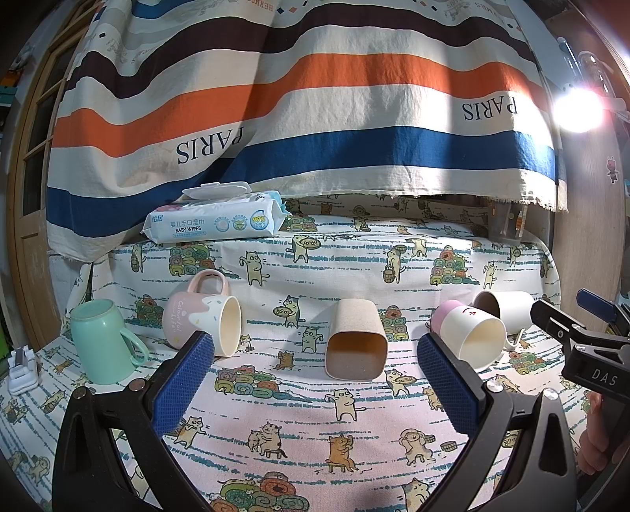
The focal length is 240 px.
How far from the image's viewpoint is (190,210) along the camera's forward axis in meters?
0.298

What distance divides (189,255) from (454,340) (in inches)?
14.95

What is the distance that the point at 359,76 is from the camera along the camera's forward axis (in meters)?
0.301

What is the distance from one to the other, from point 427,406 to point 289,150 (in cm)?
39.3

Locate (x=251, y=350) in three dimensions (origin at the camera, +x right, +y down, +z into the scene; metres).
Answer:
(-0.087, 0.123, 0.316)

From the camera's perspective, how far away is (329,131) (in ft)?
1.118

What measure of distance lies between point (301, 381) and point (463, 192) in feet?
1.314

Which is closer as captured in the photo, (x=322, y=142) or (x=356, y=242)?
(x=356, y=242)

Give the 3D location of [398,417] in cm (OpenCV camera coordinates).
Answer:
(8.4, 15.4, 19.4)

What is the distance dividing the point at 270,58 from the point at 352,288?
1.369 feet

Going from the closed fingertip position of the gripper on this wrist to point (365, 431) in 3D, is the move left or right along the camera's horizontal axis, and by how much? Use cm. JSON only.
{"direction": "right", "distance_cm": 4.8}

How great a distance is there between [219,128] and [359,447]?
44.0 centimetres

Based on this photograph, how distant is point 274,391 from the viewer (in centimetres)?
23.0

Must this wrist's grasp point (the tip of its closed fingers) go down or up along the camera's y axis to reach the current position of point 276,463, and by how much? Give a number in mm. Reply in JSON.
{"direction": "down", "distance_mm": 128}

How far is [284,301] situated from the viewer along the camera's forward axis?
34.6cm

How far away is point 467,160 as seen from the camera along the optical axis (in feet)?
1.118

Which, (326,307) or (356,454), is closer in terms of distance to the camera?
(356,454)

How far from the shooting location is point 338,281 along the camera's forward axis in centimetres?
33.7

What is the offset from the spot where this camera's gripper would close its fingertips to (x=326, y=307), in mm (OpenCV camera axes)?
(19, 31, 219)

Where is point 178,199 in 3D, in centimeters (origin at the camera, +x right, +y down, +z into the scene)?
(-21.9, -10.4, 34.0)

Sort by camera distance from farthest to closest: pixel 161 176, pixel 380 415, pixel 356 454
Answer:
pixel 161 176, pixel 380 415, pixel 356 454

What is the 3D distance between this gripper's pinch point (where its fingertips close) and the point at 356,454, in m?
0.134

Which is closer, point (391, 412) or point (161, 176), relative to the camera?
point (391, 412)

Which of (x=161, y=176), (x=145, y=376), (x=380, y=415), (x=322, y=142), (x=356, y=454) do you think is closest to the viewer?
(x=356, y=454)

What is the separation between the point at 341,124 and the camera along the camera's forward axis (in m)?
0.336

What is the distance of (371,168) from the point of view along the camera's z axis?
0.347m

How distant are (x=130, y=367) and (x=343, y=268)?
0.326 meters
